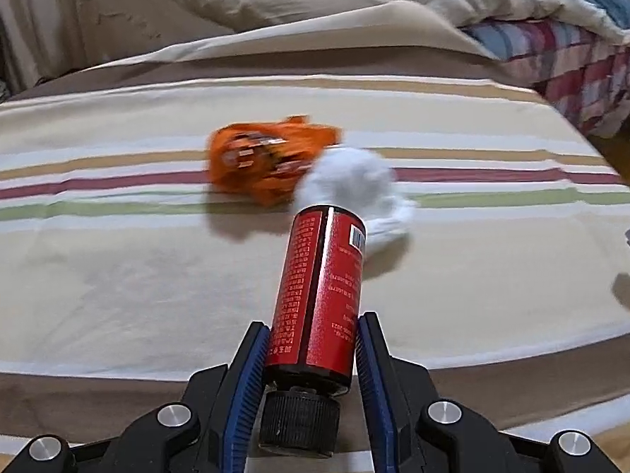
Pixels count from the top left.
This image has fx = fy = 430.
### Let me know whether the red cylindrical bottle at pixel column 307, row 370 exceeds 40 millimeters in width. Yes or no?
no

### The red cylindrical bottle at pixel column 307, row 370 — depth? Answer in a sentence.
In this image, the depth of the red cylindrical bottle at pixel column 307, row 370 is roughly 9.9 centimeters.

